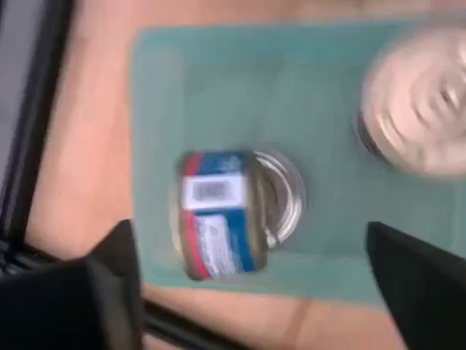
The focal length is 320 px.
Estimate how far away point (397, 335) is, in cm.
27.3
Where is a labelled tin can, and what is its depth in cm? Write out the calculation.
Location: (439, 121)
Endpoints: (427, 176), (459, 25)
Size in pixels = √((459 − 427)² + (176 − 25)²) = 154 px
True size ≈ 9.0 cm
Distance from the camera = focal length × true size ÷ size in pixels = 320 × 9.0 ÷ 154 = 18.7 cm
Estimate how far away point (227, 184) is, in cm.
17.1
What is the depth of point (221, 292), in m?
0.299
